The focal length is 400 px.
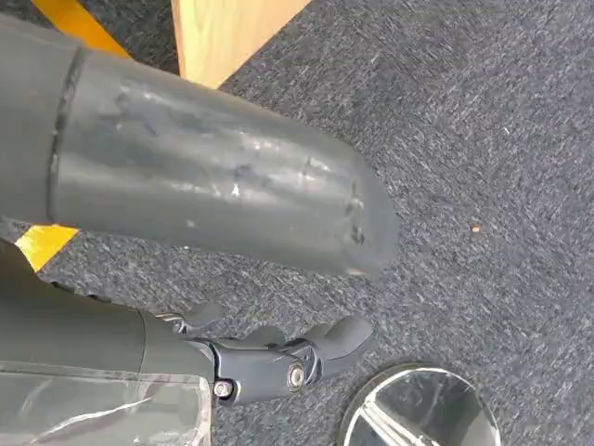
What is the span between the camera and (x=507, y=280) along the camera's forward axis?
2.684ft

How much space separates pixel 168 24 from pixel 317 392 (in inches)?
27.63

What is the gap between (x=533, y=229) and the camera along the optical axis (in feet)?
2.756

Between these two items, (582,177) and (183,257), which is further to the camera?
(582,177)

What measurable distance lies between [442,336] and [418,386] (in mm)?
106

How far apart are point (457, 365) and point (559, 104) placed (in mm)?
581

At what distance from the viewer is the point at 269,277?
2.335 ft

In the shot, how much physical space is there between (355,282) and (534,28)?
0.660 metres

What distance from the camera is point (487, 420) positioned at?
0.774 m

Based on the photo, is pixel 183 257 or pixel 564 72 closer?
pixel 183 257

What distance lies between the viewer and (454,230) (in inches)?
31.46

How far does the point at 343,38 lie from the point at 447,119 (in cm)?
25.7

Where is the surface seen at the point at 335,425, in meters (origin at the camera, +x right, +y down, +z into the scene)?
(0.067, 0.360, 0.715)

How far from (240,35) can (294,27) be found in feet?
0.621

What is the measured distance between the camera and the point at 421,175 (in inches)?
31.16

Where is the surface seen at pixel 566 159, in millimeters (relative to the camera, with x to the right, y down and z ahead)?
(558, -132, 871)

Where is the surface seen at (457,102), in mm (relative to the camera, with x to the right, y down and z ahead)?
(315, -238, 818)

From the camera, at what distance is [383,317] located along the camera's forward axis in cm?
75.6

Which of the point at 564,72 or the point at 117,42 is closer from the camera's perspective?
the point at 117,42

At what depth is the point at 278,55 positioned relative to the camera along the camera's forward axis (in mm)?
739

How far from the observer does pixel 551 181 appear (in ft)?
2.816
